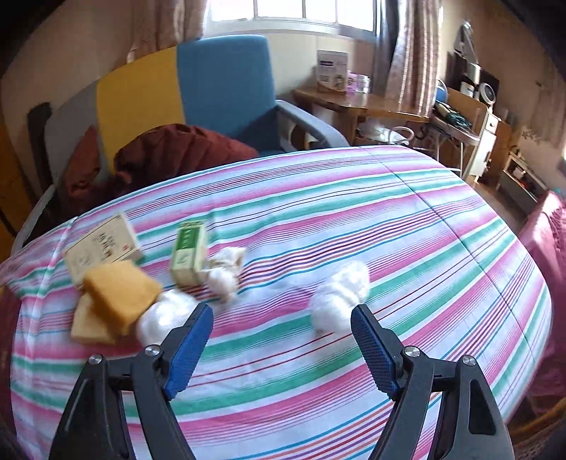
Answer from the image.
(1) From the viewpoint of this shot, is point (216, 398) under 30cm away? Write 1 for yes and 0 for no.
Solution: 1
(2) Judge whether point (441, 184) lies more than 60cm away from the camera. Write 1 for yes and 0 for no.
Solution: 0
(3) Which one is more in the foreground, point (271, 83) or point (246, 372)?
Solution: point (246, 372)
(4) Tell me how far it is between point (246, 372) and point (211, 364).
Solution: 3.0cm
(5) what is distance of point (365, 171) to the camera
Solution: 35.7cm
